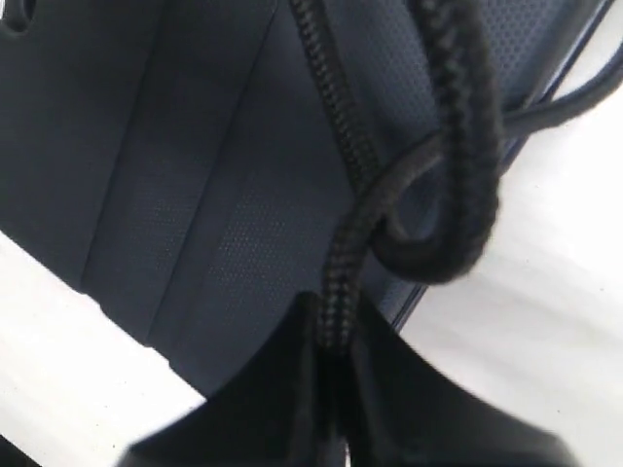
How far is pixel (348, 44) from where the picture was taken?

14 cm

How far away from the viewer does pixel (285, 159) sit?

16 cm

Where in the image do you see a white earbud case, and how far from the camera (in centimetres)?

I'd need a view that shows the white earbud case, and this one doesn't.

